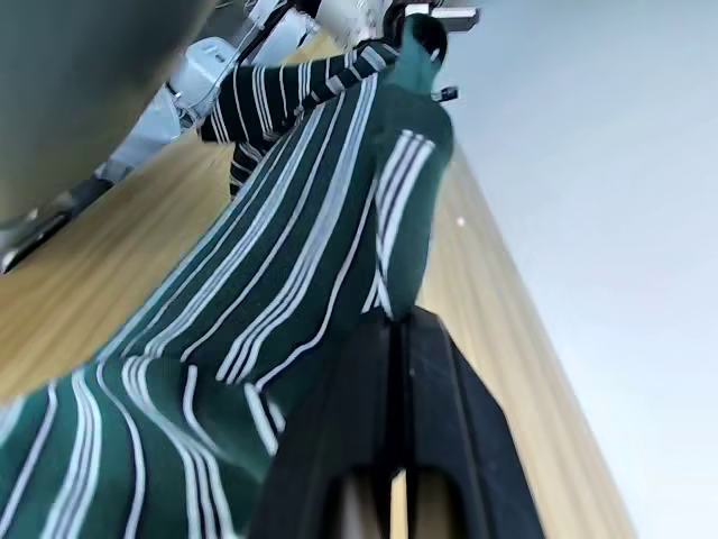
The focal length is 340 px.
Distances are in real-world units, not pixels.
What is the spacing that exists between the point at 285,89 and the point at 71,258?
222 millimetres

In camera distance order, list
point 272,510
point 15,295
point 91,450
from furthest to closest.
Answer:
point 15,295, point 91,450, point 272,510

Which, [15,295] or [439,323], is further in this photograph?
[15,295]

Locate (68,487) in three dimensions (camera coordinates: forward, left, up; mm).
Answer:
(132, 117, -78)

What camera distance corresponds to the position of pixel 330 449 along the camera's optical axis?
0.061 meters

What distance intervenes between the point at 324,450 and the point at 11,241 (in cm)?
33.1

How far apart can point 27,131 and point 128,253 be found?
149mm

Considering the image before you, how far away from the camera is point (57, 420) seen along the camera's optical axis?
144 millimetres

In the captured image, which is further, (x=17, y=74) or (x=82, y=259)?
(x=82, y=259)

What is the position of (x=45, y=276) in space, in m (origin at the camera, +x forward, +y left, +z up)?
(0.259, 0.245, 0.009)

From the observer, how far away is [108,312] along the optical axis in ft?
0.894

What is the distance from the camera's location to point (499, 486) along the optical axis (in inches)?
2.12

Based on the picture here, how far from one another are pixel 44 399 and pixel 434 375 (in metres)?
0.179

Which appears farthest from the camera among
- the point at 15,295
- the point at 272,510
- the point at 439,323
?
the point at 15,295

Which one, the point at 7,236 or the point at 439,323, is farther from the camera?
the point at 7,236

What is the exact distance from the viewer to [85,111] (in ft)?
0.647

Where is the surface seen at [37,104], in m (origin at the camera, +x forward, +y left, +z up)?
(0.173, 0.170, 0.095)

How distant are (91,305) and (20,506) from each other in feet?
0.587

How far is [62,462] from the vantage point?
0.136m

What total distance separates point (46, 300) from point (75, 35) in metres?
0.184

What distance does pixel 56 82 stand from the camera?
0.171 m

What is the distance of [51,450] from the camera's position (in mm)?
138

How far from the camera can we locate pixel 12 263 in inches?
9.88
